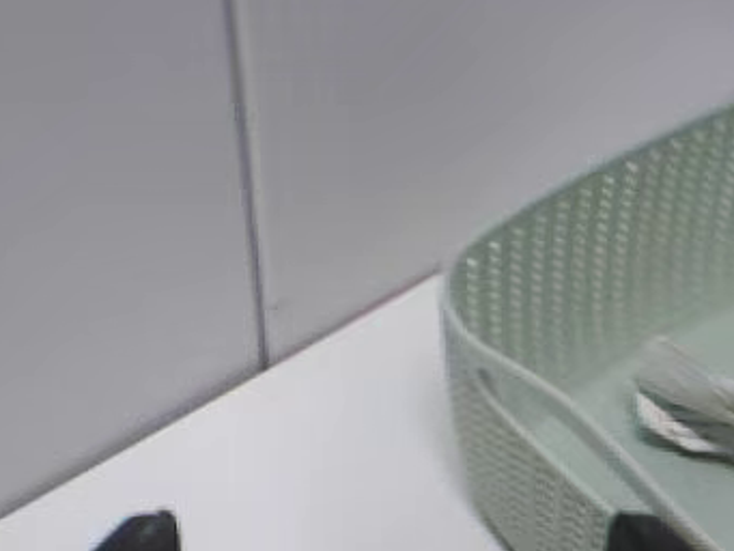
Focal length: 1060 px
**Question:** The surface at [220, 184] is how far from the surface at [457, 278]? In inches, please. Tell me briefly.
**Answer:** The distance from the surface at [457, 278] to the surface at [220, 184] is 3.4 in.

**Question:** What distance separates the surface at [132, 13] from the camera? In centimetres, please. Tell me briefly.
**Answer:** The surface at [132, 13] lies at roughly 29.6 cm from the camera.

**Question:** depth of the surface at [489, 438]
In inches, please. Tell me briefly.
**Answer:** The distance between the lens and the surface at [489, 438] is 12.4 in.

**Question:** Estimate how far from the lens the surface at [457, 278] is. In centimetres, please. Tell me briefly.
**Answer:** The distance between the lens and the surface at [457, 278] is 33.0 cm.

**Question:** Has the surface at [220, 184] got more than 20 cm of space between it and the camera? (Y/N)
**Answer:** Y

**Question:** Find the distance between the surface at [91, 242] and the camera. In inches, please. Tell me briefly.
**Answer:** The estimated depth of the surface at [91, 242] from the camera is 12.8 in.

